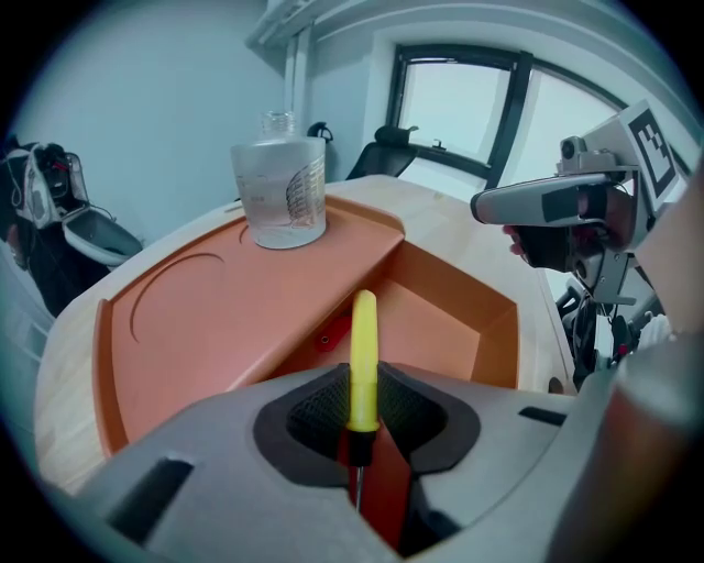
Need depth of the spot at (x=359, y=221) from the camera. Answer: Depth: 15.6 centimetres.
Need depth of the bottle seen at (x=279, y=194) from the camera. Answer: Depth: 9.0 centimetres.
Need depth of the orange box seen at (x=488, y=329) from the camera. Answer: Depth: 14.1 centimetres.
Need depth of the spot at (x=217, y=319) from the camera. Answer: Depth: 7.3 centimetres.
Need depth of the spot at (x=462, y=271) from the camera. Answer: Depth: 13.3 centimetres.
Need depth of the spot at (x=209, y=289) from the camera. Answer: Depth: 8.4 centimetres.
